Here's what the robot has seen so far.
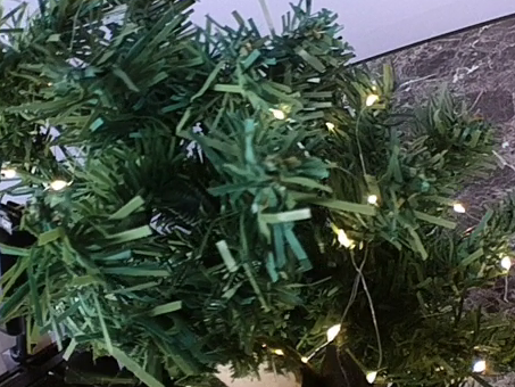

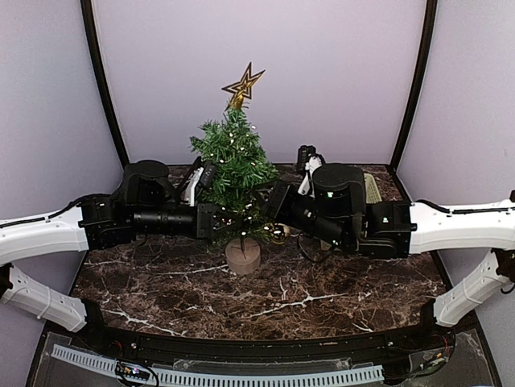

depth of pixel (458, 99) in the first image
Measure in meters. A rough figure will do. 0.46 m.
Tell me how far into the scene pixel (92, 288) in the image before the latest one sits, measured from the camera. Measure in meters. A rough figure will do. 0.07 m.
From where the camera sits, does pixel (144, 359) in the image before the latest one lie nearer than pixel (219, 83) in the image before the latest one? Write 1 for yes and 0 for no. 1
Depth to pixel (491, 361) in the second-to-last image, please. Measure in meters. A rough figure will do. 0.12 m.
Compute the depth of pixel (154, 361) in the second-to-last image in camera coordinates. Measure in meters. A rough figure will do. 0.07 m.
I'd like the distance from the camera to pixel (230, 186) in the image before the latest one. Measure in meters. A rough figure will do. 0.08 m.
